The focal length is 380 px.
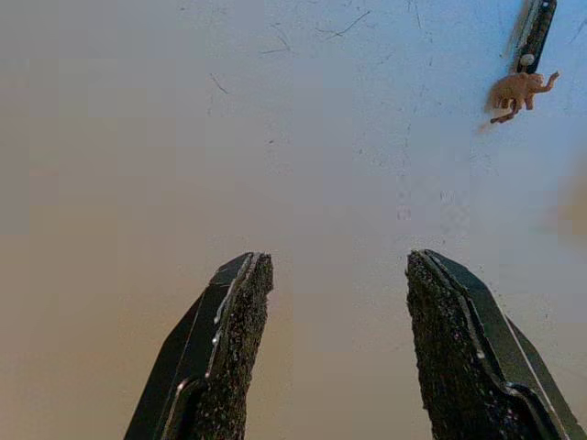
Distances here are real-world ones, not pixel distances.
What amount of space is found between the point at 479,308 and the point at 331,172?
159 millimetres

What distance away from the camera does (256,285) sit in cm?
10.2

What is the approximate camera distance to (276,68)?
0.20m

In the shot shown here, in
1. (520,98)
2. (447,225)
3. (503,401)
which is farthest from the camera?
(447,225)

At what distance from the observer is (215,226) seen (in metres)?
0.24

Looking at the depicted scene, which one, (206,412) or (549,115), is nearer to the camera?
(206,412)

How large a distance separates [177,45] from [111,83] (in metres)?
0.04

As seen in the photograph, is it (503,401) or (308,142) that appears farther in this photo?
(308,142)

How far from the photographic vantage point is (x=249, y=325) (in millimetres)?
97

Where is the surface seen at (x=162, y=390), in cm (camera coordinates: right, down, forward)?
(-2.4, 3.1, 6.6)

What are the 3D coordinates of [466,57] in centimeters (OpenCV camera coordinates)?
(8.9, -8.5, 19.5)

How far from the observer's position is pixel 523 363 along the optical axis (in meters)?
0.07

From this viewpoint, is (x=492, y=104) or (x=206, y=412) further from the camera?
(x=492, y=104)

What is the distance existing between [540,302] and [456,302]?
0.22 meters

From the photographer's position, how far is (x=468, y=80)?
0.20 metres

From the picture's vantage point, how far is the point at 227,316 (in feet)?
0.26

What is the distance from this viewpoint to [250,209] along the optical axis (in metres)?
0.24

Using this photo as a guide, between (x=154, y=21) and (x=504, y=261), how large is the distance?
0.25 m

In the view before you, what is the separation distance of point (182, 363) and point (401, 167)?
7.32 inches

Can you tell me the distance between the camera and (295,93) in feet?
0.68

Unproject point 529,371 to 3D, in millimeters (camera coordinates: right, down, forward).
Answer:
(41, 27, 66)

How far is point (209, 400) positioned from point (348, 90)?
0.18 m

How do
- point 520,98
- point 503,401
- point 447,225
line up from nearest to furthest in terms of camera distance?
point 503,401
point 520,98
point 447,225
